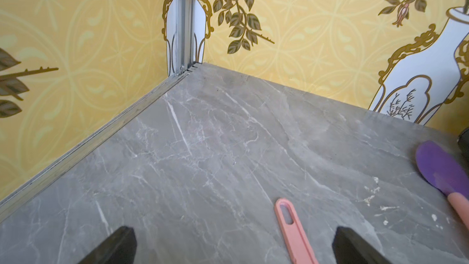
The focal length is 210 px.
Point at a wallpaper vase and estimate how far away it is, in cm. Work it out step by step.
Pixel: (421, 81)
Edge pixels: (416, 52), (456, 85)
Size in pixels = √((456 − 416)² + (85 − 52)²) = 52 px
Physical size ≈ 10.8 cm
Depth = focal length × physical size ÷ size in pixels = 210 × 10.8 ÷ 52 = 43.6 cm
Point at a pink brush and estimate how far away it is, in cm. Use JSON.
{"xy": [442, 171], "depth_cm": 31.9}
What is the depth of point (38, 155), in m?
0.275
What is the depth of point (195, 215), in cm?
22.2
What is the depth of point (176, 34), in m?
0.508
